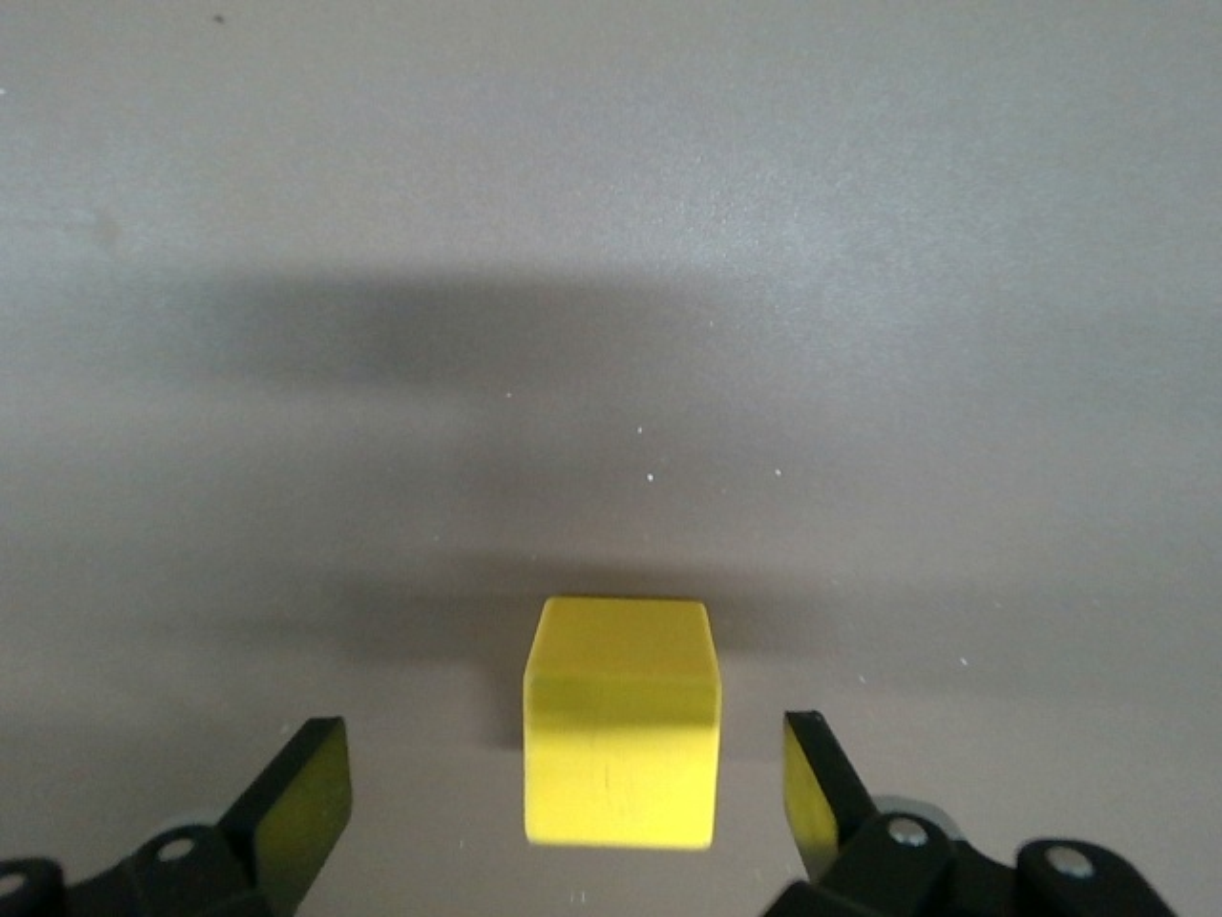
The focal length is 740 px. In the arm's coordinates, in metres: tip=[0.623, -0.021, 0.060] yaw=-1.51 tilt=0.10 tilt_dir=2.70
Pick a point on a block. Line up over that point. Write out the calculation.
Block: at (621, 686)
Going straight down, the gripper lands at: (578, 667)
Offset right in the image ≈ 0.012 m
Offset up in the image ≈ -0.004 m
Image right, in the arm's axes = (cos(yaw), sin(yaw)) = (cos(-1.51), sin(-1.51)) = (0.061, -0.998)
Image up, in the arm's axes = (-sin(yaw), cos(yaw)) = (0.998, 0.061)
Move = offset right × image right + offset up × image up = 0.012 × (0.061, -0.998) + (-0.004) × (0.998, 0.061) = (-0.003, -0.012) m
Target = tip + move = (0.623, -0.021) + (-0.003, -0.012) = (0.620, -0.033) m
Length of the move = √((-0.003)² + (-0.012)²) = 0.012 m
Lined up to begin with (within 0.02 m)? 0.012 < 0.02, so yes
